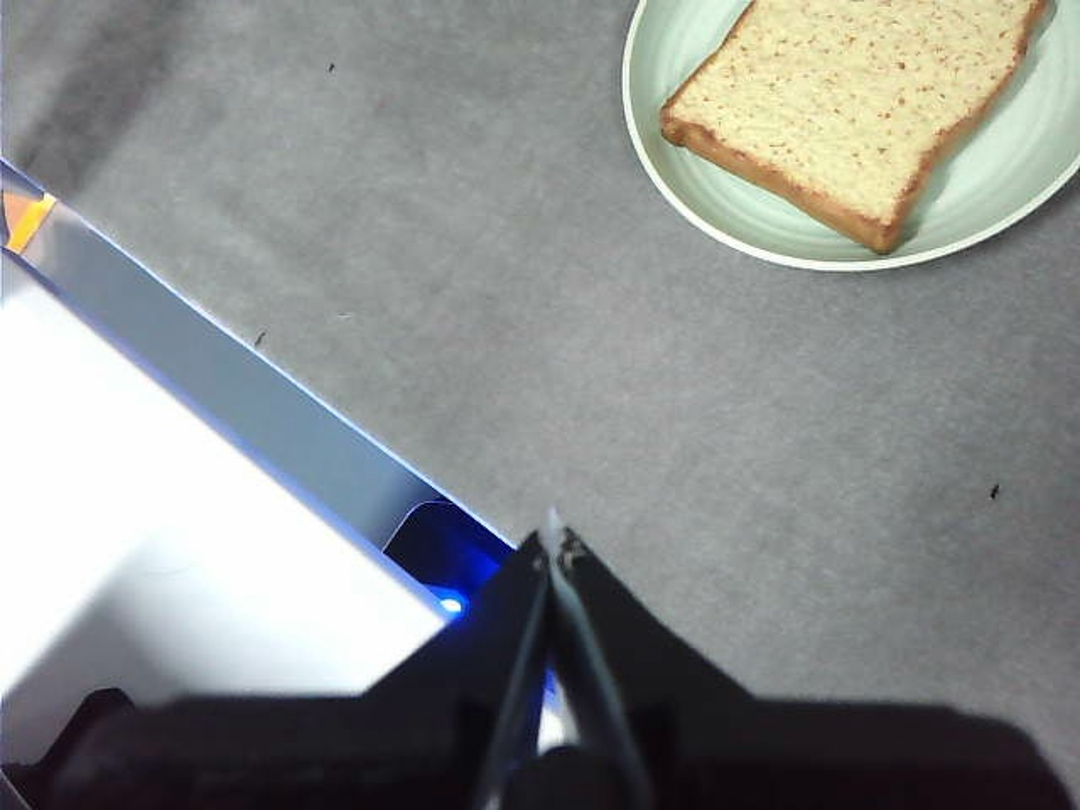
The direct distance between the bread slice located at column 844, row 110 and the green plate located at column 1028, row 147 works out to 75 millimetres.
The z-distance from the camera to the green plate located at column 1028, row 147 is 312 millimetres.
